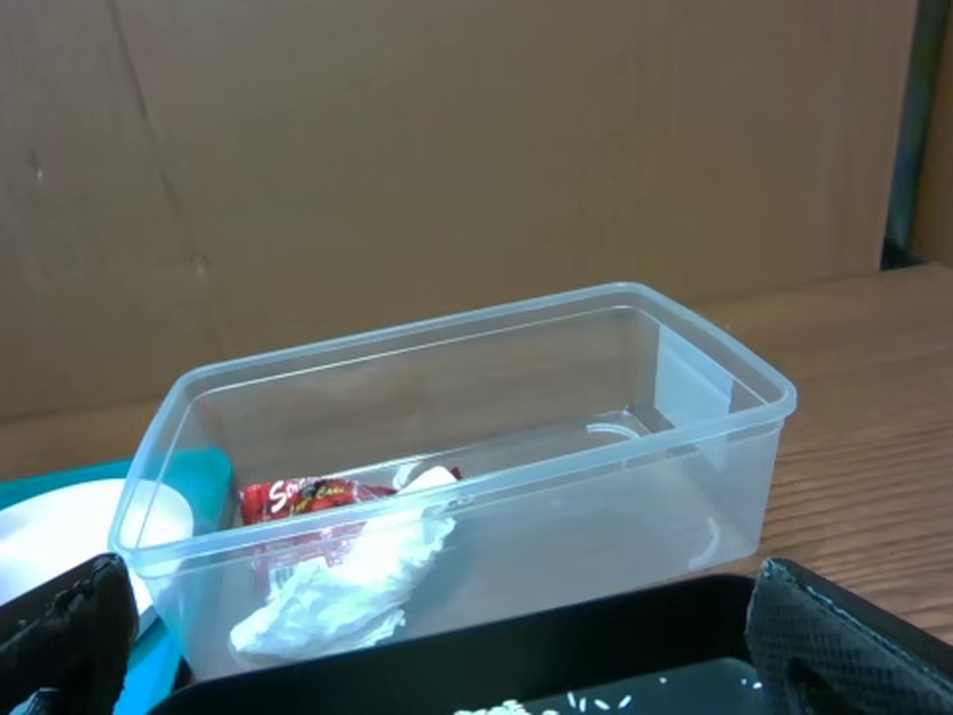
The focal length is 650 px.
How far should you strafe to line up with the round white plate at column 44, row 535 in inches?

10.3 inches to the left

How far to go forward till I'm level with the round white plate in inches?

10.2 inches

